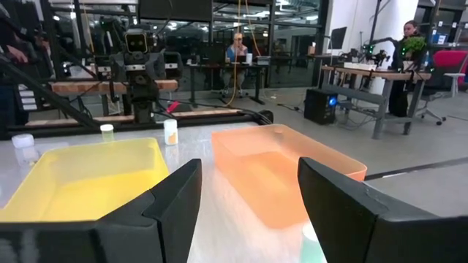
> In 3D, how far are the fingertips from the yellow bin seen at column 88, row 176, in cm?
44.4 cm
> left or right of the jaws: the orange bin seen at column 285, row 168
Right
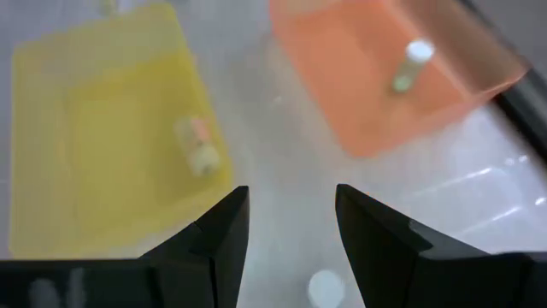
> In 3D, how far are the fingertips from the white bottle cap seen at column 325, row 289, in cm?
11.9 cm
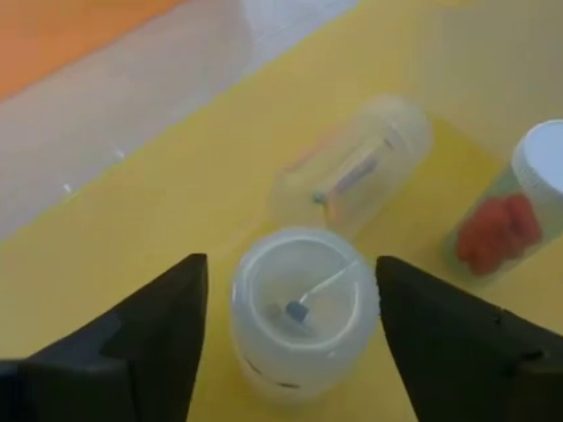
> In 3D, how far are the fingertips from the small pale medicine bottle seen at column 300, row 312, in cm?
1.0 cm
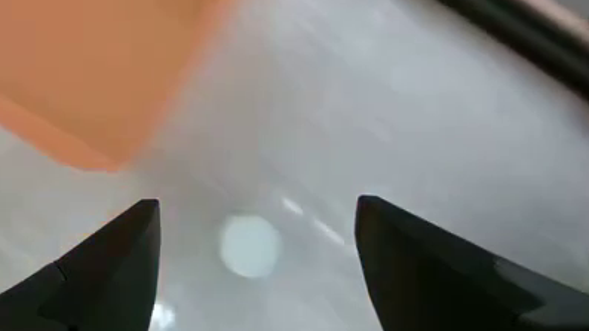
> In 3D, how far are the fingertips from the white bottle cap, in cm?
16.7 cm
